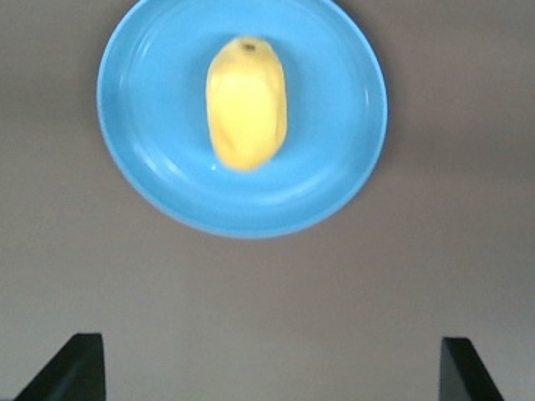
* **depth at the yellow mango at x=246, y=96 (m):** 0.350
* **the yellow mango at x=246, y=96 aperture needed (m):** 0.049
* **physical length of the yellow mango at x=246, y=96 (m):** 0.086
